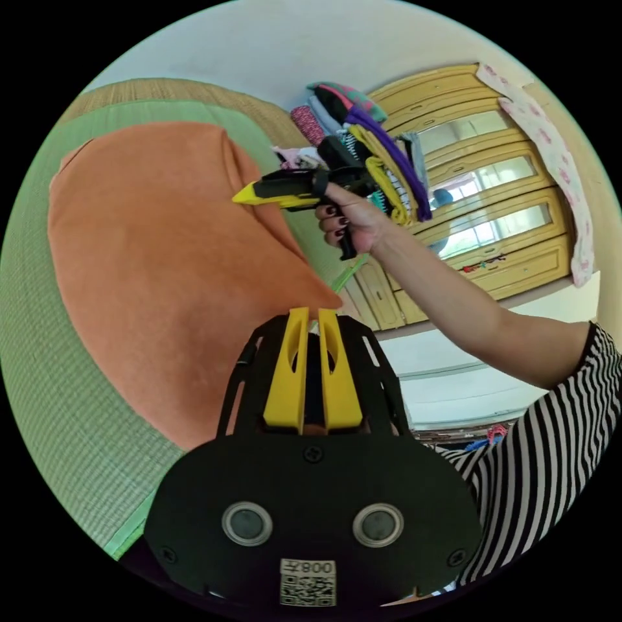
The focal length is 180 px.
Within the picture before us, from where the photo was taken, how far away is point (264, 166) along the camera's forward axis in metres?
0.452

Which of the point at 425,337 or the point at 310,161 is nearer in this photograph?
the point at 310,161

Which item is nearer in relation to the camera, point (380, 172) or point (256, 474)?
point (256, 474)

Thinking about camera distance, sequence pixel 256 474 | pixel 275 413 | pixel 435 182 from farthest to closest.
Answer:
1. pixel 435 182
2. pixel 275 413
3. pixel 256 474

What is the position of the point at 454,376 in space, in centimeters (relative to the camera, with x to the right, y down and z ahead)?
(172.2, 72.4, 174.1)

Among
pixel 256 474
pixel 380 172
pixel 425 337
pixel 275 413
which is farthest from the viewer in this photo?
pixel 425 337

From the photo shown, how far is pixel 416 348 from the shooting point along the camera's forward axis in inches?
71.46

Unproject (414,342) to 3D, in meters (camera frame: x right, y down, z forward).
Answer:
(1.108, 0.281, 1.783)

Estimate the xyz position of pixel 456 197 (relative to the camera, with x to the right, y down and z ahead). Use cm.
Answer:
(118.9, -98.0, 102.3)

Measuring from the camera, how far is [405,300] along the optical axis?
1704 mm

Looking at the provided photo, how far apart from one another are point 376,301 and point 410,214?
139.8cm

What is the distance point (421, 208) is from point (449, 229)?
45.12 inches

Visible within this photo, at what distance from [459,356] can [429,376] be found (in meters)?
0.465

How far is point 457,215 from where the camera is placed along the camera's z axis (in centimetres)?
110.2

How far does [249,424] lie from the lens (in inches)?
2.33

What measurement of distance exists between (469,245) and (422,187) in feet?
4.161

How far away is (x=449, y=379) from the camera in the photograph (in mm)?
1793

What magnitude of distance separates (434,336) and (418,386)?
857 millimetres

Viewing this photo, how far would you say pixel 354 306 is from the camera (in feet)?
6.530

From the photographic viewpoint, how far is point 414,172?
425mm

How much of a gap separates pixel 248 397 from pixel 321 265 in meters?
0.483

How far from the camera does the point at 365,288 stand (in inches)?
72.01

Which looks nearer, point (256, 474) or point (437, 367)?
point (256, 474)
